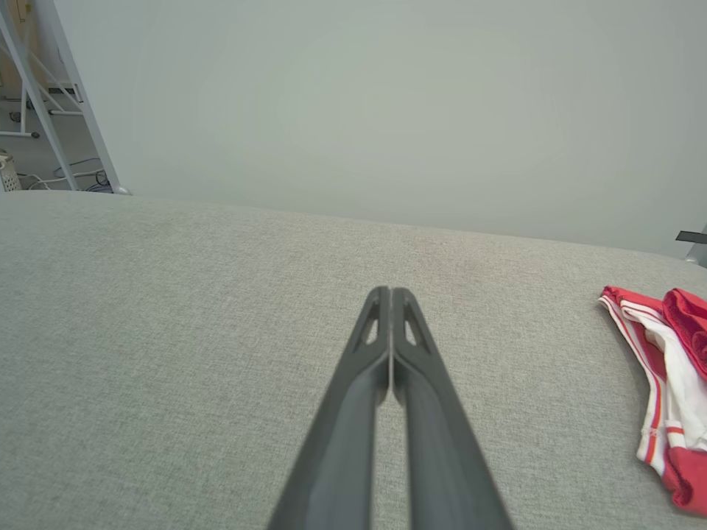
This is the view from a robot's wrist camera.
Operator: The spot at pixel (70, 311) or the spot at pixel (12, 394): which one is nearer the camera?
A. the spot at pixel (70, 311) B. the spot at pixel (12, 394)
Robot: B
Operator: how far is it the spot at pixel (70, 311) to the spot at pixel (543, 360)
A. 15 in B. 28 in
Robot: A
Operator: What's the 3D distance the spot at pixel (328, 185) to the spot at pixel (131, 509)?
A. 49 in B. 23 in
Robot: B
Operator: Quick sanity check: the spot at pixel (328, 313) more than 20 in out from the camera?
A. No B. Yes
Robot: A
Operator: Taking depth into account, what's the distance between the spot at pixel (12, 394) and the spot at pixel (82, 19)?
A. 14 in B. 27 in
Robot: B
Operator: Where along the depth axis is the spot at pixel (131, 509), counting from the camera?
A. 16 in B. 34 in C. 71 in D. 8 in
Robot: D
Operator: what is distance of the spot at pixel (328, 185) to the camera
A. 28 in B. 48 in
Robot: A
